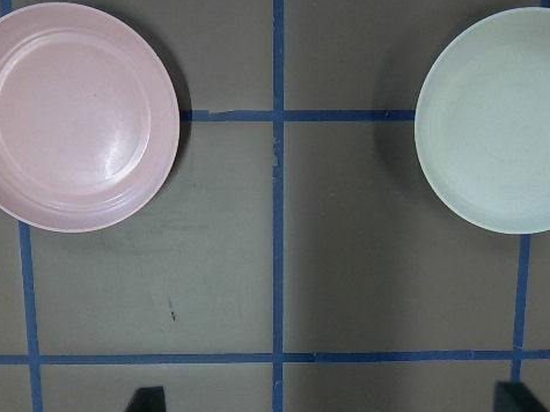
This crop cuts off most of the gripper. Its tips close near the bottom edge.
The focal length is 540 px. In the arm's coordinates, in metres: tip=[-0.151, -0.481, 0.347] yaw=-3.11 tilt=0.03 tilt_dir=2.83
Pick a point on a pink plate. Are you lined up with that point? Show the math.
Pink plate: at (64, 109)
Spot straight below the gripper: (290, 217)
Offset right in the picture ≈ -0.206 m
Offset up in the picture ≈ 0.107 m
Picture right, in the arm's axes = (cos(yaw), sin(yaw)) = (cos(-3.11), sin(-3.11)) = (-1.000, -0.032)
Picture up, in the arm's axes = (-sin(yaw), cos(yaw)) = (0.032, -1.000)
Move = offset right * picture right + offset up * picture up = -0.206 * (-1.000, -0.032) + 0.107 * (0.032, -1.000) = (0.209, -0.100) m
New position = tip + move = (-0.151, -0.481) + (0.209, -0.100) = (0.058, -0.581) m
Length of the move = sqrt(0.209^2 + (-0.100)^2) = 0.232 m
Lined up (within 0.02 m)? 0.232 >= 0.02, so no
